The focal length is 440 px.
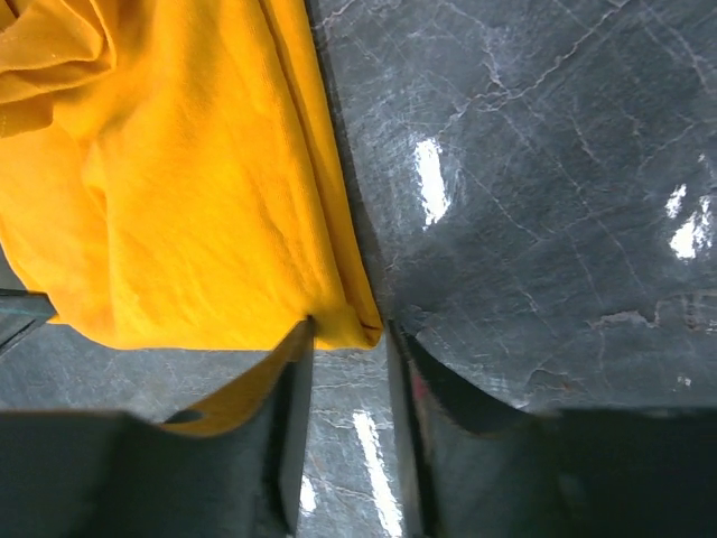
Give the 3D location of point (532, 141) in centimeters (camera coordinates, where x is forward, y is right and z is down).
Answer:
(10.9, 4.4, -3.2)

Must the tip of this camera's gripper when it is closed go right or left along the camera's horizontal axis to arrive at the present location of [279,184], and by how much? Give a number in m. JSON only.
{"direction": "left", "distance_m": 0.022}

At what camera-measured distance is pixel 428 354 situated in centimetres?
11.0

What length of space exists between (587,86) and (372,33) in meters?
0.057

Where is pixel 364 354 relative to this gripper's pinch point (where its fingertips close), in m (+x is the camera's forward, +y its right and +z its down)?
(0.015, 0.005, 0.011)

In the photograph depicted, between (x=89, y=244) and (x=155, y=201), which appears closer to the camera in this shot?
(x=155, y=201)

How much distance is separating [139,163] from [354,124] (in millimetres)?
78

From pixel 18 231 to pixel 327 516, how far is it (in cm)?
22.3

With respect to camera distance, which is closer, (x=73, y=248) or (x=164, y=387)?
(x=73, y=248)

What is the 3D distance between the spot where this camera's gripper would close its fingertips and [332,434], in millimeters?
66

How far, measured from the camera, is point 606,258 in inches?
4.33

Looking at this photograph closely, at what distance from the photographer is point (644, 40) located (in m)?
0.091

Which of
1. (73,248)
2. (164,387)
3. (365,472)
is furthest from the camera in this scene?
(164,387)

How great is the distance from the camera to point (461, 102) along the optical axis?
11.4 centimetres

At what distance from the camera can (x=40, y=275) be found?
0.237 meters

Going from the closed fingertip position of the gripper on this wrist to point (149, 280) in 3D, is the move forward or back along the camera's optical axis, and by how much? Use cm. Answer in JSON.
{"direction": "forward", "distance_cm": 1.9}

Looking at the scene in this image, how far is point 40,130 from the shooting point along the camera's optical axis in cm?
19.5

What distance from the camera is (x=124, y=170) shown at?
15.5cm

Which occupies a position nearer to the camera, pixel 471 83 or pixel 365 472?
pixel 471 83

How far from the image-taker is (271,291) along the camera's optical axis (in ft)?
0.494

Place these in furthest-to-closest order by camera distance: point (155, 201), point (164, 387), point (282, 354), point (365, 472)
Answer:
point (164, 387) → point (365, 472) → point (155, 201) → point (282, 354)

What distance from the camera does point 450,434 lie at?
0.186 ft

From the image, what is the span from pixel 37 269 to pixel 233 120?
176 millimetres

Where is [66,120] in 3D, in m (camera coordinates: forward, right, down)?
(0.176, -0.118, -0.061)

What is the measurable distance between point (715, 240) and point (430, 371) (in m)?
0.071

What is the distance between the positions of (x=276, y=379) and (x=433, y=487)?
1.64 inches

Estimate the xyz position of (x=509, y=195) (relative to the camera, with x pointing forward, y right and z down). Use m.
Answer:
(0.117, 0.041, -0.020)
